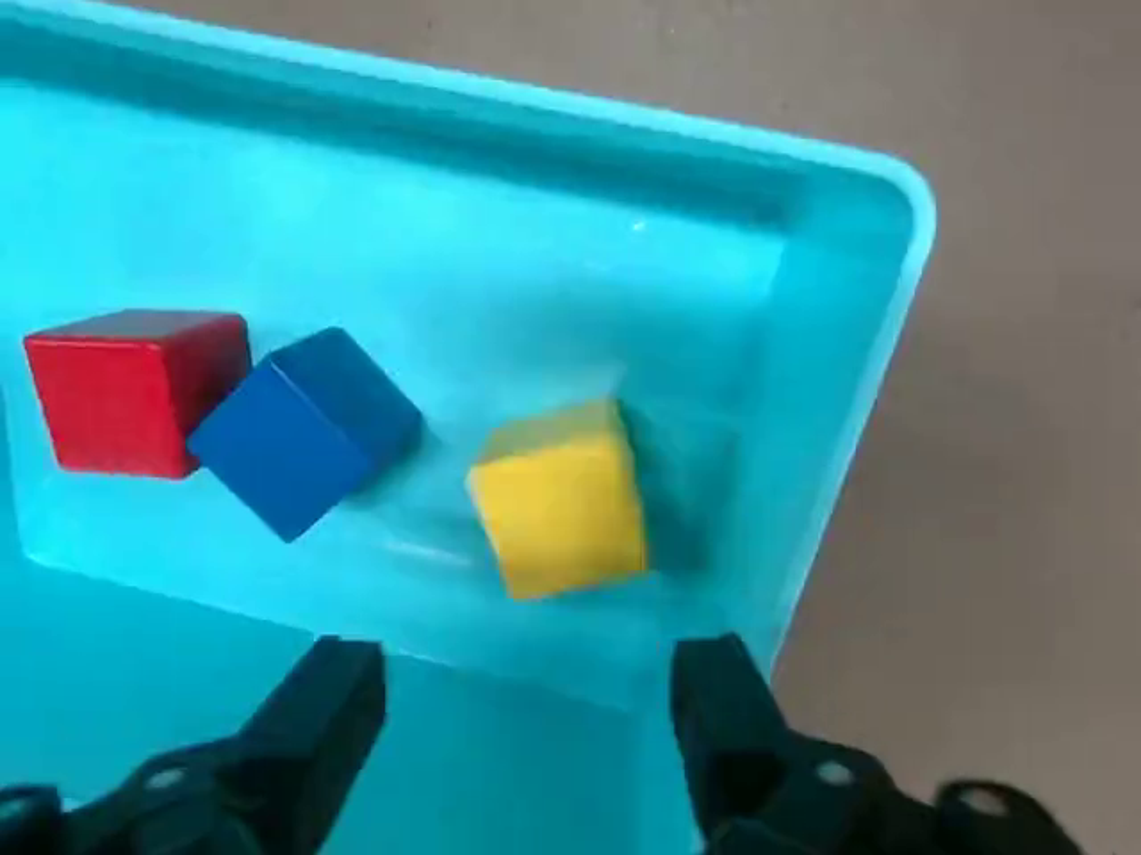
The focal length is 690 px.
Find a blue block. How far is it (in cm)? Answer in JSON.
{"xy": [314, 423], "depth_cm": 22.2}
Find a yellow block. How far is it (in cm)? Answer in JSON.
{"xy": [553, 476], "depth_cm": 20.9}
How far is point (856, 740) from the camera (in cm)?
29.9
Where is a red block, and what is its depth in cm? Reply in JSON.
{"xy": [129, 382], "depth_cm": 22.0}
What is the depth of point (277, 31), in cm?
23.0
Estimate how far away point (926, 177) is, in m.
0.22
